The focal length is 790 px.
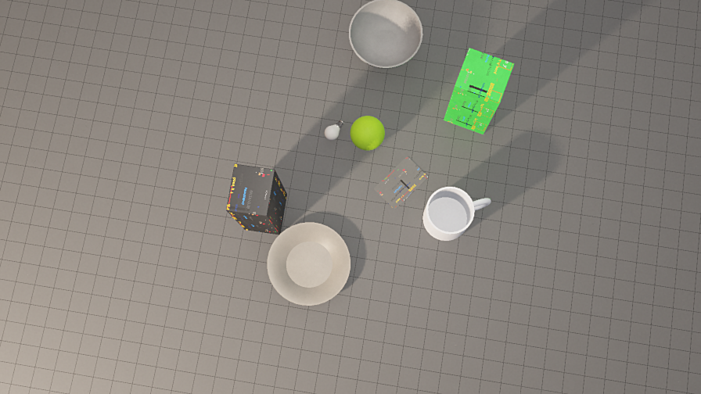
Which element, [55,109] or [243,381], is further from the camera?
[55,109]

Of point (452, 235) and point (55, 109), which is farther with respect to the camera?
point (55, 109)

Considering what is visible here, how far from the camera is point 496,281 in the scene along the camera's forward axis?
1.37 metres

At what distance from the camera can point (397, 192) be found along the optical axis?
55.38 inches

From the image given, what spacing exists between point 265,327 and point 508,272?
0.43 m

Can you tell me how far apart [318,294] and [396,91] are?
0.40 m

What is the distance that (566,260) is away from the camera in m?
1.38

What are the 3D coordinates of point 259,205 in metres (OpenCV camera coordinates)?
(-0.140, 0.013, 1.209)

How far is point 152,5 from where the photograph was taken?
1488mm

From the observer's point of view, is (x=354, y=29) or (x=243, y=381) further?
(x=354, y=29)

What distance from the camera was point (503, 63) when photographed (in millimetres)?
1253

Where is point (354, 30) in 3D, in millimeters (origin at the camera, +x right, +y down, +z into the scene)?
(8, -304, 1438)

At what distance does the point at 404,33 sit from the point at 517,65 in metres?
0.22

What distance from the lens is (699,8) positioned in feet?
4.81

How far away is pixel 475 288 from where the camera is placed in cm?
137.1

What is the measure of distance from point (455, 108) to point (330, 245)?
323 mm

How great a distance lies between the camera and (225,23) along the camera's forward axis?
4.850 feet

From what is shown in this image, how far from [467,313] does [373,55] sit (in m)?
0.50

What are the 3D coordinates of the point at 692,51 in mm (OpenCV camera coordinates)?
(631, -268, 1449)

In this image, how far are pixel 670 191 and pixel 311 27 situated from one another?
0.72m

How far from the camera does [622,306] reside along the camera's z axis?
4.462 ft
